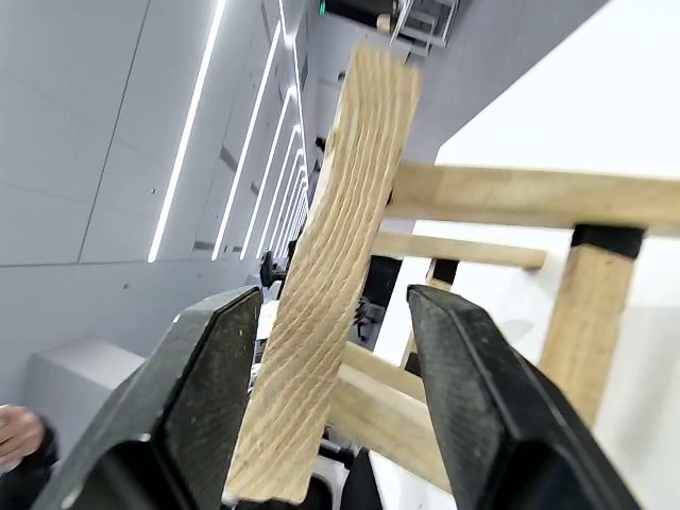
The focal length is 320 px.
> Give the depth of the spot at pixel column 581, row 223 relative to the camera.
120 mm.
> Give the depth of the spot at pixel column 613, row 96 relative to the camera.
310 mm.
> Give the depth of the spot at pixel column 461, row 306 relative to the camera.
75 mm.
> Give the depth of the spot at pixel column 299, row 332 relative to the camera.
103 mm.
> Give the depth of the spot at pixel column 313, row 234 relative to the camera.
106 mm.
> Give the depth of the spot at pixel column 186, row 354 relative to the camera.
61 mm.
